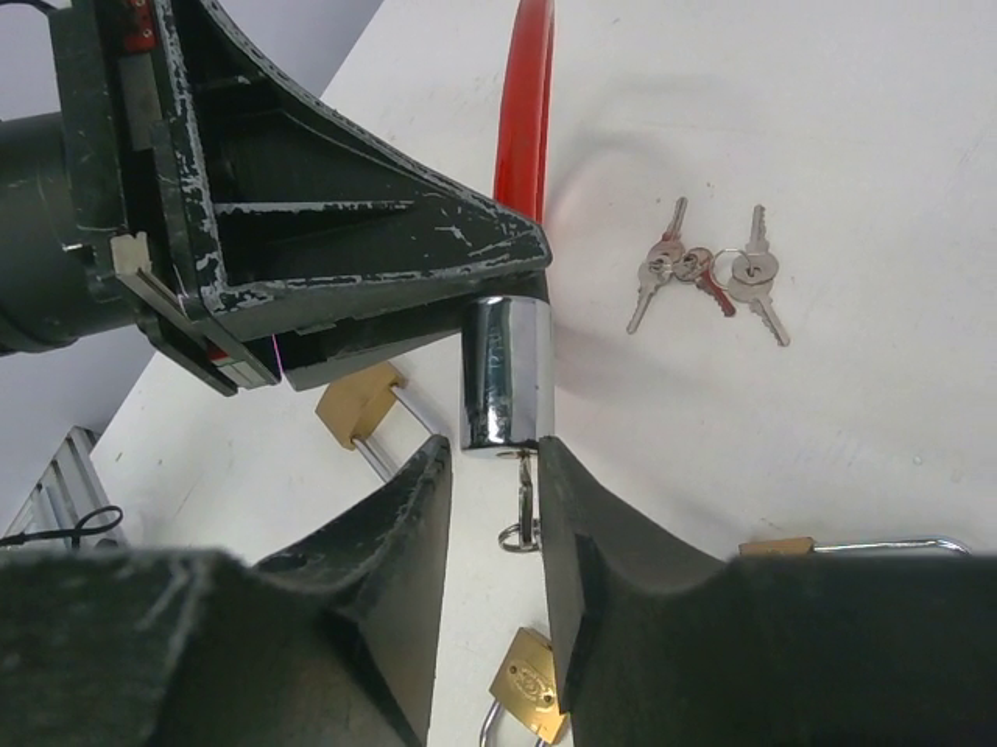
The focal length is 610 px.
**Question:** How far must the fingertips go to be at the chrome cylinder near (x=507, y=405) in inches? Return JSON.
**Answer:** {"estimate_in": 0.5}

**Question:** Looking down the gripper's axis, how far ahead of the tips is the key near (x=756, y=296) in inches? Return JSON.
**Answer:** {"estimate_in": 4.8}

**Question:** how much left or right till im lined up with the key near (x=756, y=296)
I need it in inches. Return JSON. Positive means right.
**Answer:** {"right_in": 4.6}

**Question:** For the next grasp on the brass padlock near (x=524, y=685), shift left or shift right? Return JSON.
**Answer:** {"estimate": "right"}

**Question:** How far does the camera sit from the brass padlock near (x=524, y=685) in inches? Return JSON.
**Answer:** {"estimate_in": 9.9}

